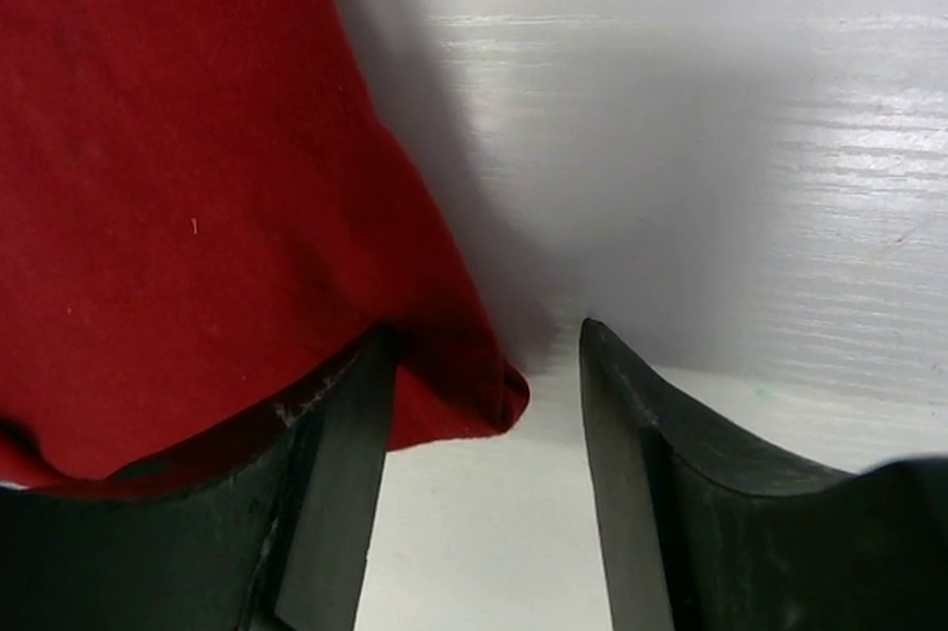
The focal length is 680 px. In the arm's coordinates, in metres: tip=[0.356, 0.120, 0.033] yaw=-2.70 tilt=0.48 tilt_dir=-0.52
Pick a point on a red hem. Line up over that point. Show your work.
Red hem: pixel (456, 384)
Where the gripper would land: (487, 338)
Error right in the picture ≈ -0.007 m
Error up in the picture ≈ -0.012 m
Picture right, in the arm's axes = (cos(yaw), sin(yaw)) = (cos(-2.70), sin(-2.70)) = (-0.904, -0.427)
Picture up, in the arm's axes = (-sin(yaw), cos(yaw)) = (0.427, -0.904)
Move = error right * picture right + error up * picture up = -0.007 * (-0.904, -0.427) + (-0.012) * (0.427, -0.904) = (0.001, 0.014) m
Target = tip + move = (0.356, 0.120) + (0.001, 0.014) = (0.357, 0.134) m
Length of the move = sqrt(0.001^2 + 0.014^2) = 0.014 m
Lined up before moving (within 0.02 m)? 0.014 < 0.02, so yes
